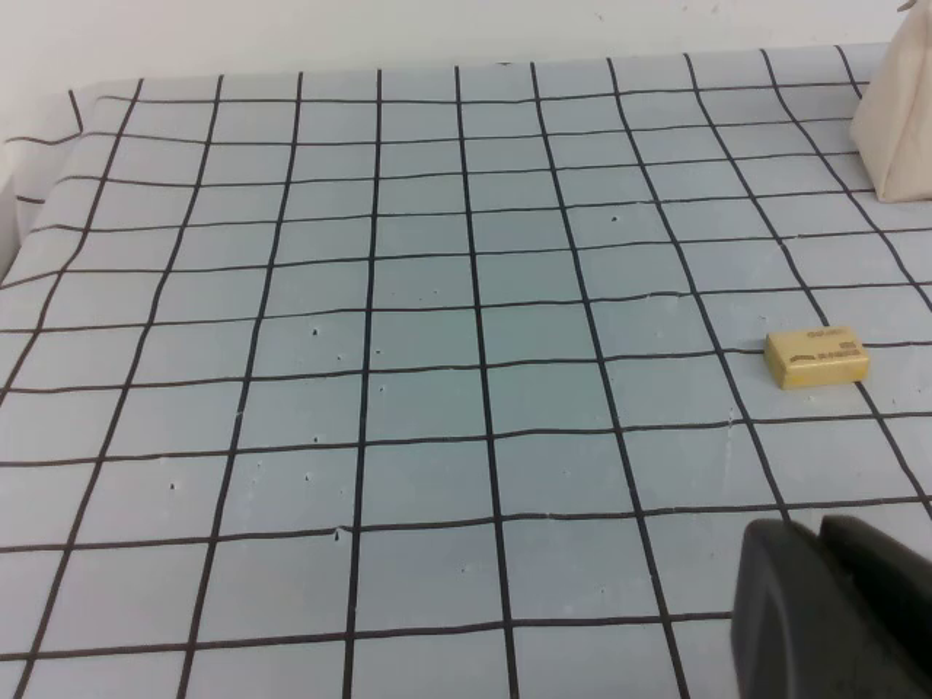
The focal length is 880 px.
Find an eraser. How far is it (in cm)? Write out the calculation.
Pixel: (820, 356)
Endpoints: (813, 330), (819, 385)
Size in pixels = sqrt((819 - 813)^2 + (385 - 330)^2) = 55 px
True size: about 2.2 cm
Depth = focal length * true size / size in pixels = 880 * 2.2 / 55 = 35.2 cm
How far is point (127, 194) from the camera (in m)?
0.48
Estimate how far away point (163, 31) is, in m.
0.54
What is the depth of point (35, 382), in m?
0.37
